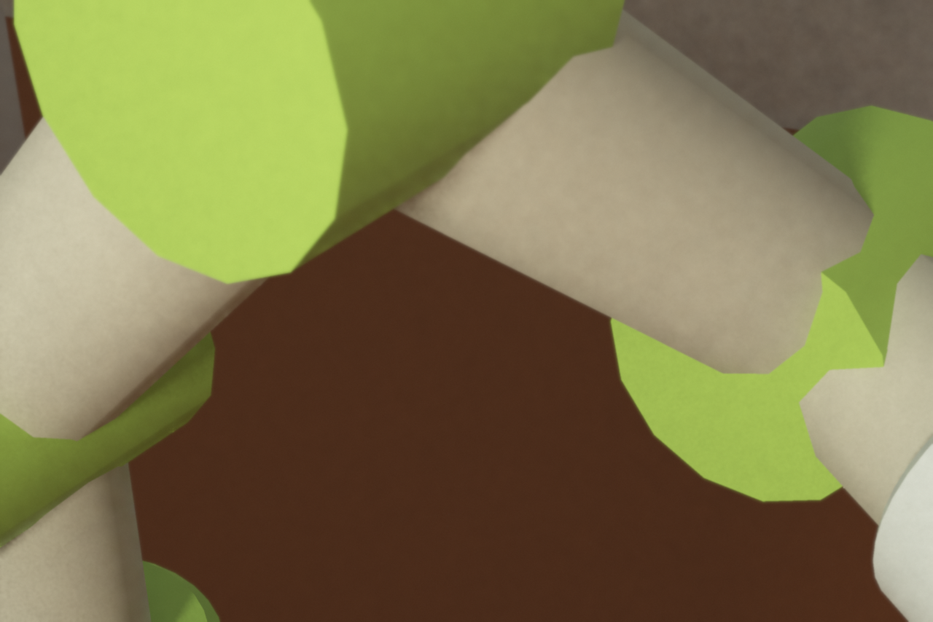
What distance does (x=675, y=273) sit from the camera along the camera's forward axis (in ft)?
1.099

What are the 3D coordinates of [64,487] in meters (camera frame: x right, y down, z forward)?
(-0.096, 0.042, 0.395)

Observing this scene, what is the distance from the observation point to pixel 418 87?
252 millimetres

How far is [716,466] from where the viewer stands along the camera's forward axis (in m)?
0.406

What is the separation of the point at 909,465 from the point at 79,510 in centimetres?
20.2

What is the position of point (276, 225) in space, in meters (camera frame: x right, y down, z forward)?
(-0.030, -0.014, 0.260)

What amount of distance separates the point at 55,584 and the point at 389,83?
0.219 meters

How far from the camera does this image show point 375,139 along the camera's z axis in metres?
0.249

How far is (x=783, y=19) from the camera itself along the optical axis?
2.599m

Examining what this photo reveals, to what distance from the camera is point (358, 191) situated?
25.3 cm

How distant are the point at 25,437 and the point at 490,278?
1917 mm

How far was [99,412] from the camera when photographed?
0.375 m

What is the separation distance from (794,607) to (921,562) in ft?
4.656

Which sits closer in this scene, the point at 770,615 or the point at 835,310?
the point at 835,310

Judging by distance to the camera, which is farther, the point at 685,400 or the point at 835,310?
the point at 685,400

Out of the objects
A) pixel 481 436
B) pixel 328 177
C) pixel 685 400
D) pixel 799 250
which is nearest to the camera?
pixel 328 177

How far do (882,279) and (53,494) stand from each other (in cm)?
20.0

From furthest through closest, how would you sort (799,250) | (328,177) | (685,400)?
(685,400) > (799,250) > (328,177)

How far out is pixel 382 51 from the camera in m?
0.245

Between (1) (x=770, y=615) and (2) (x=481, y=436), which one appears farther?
(2) (x=481, y=436)

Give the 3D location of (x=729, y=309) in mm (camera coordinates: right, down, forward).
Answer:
(56, 0, 353)

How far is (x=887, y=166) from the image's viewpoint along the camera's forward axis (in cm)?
39.8

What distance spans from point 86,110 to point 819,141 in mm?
203
